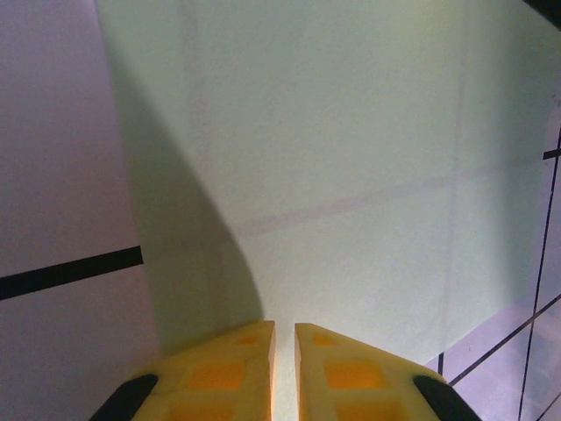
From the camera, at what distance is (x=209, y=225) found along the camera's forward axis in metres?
0.08

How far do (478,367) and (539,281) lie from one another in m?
0.07

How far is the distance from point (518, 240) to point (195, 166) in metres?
0.17

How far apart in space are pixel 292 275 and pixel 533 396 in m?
0.25

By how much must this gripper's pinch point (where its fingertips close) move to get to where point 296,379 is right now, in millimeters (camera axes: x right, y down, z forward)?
(4, 14, 7)

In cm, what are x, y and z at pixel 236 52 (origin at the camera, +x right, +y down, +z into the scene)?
(-0.9, -3.5, 7.4)

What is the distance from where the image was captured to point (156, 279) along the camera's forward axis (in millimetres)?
74

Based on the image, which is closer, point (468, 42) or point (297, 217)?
point (297, 217)

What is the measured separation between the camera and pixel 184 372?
6.6cm

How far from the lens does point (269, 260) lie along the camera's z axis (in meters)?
0.09

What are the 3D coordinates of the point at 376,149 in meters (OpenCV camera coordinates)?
(0.029, -0.019, 0.105)

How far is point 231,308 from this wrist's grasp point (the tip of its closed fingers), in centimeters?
1.8

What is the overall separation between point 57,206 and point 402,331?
12.1cm

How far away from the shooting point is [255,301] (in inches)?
3.54

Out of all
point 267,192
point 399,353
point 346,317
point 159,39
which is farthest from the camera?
point 399,353

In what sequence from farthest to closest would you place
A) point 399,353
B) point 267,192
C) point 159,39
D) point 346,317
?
1. point 399,353
2. point 346,317
3. point 267,192
4. point 159,39

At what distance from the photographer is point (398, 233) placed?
0.389 feet

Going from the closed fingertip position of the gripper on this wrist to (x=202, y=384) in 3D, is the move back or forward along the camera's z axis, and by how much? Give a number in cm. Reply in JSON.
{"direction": "back", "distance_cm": 2.4}

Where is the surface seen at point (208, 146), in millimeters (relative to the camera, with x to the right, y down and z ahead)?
(-15, -14, 75)

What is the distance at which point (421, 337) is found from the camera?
14.0 cm

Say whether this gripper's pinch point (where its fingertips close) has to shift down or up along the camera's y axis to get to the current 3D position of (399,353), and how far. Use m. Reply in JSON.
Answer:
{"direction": "down", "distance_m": 0.020}

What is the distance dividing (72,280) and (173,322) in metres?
0.02

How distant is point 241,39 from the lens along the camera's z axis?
0.07 meters

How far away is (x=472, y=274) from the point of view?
0.15m

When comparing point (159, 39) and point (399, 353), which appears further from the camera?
point (399, 353)

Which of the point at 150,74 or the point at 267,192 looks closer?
the point at 150,74

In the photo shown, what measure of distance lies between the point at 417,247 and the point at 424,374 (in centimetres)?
6.8
